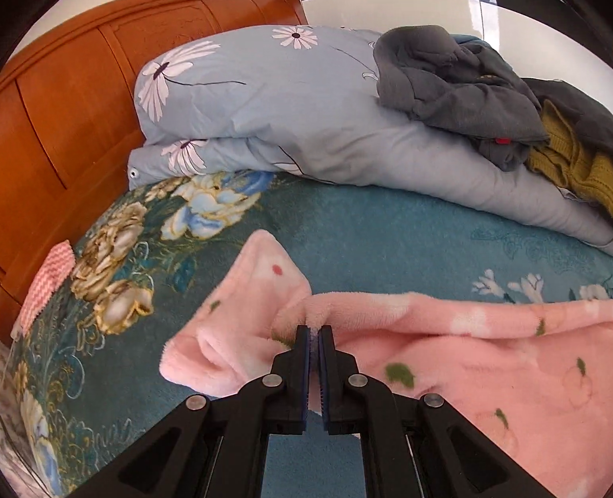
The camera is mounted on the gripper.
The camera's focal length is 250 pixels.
Operator: What's the distance to the surface at 154,290 from the camera position? No need to be exact.
Robot: About 25cm.
Operator: What's the distance to the surface at 220,92 from the camera position? No need to be exact.
Robot: About 31cm.
Operator: What's the distance to the surface at 313,180 from the camera position? No need to be exact.
Robot: About 31cm.
Operator: What's the distance to the surface at 182,451 from the camera position? No need to be exact.
Robot: About 4cm.
Operator: What's the distance to the surface at 402,222 from the camera position? No need to be exact.
Robot: About 24cm.
Operator: What's the distance to the surface at 355,188 from the camera position? No need to be exact.
Robot: About 29cm.
Operator: How far off is the surface at 486,178 from whoever took this picture? No need to be exact.
Robot: 21cm, roughly.
